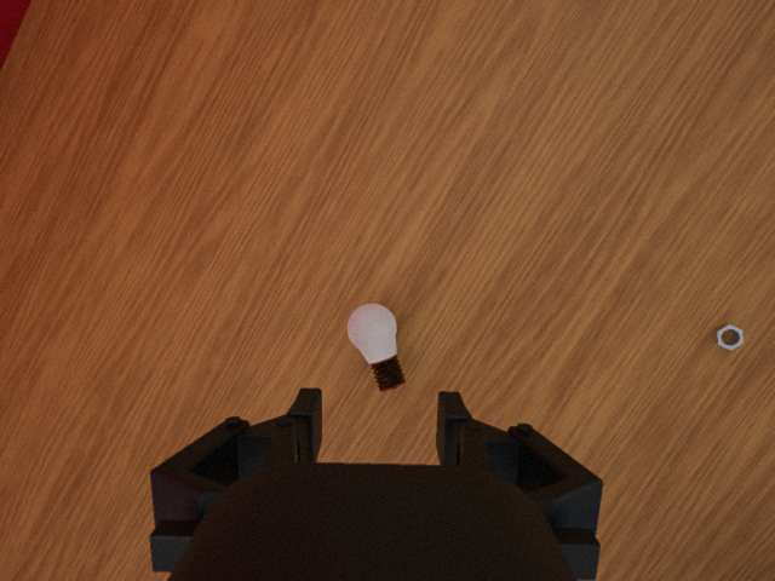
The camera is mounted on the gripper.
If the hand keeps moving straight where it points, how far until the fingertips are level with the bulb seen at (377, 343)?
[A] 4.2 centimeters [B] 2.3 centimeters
A

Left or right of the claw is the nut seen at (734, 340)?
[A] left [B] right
B

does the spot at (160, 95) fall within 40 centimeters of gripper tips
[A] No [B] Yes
B

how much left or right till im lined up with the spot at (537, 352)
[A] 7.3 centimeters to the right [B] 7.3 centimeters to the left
A

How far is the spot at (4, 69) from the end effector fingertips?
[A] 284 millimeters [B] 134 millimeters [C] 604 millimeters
A

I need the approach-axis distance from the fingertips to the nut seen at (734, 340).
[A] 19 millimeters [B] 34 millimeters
B

